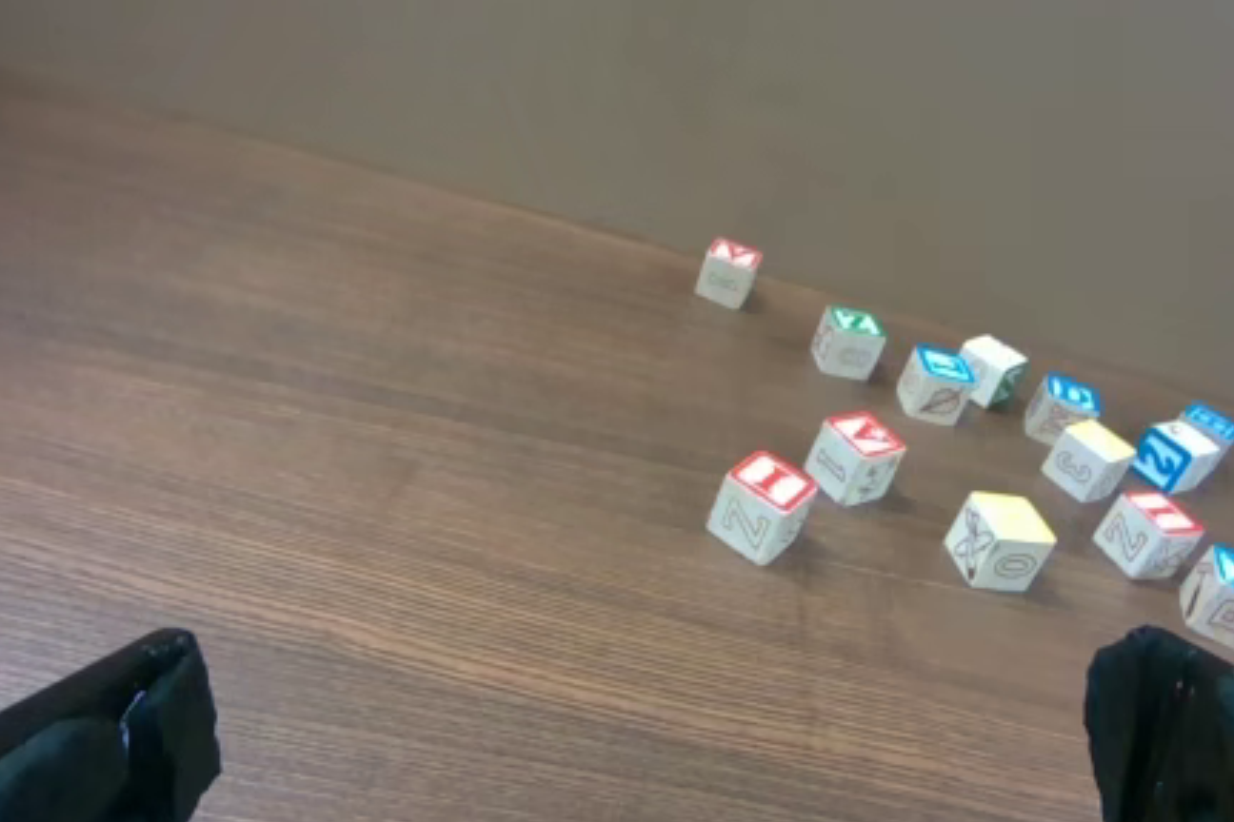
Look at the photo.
Which side of the photo is the small wooden cube at pixel (858, 452) not on, left or right? Answer in JSON.

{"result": "left"}

Does the small wooden cube at pixel (858, 452) fall inside the left half of the frame? Answer in JSON.

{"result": "no"}

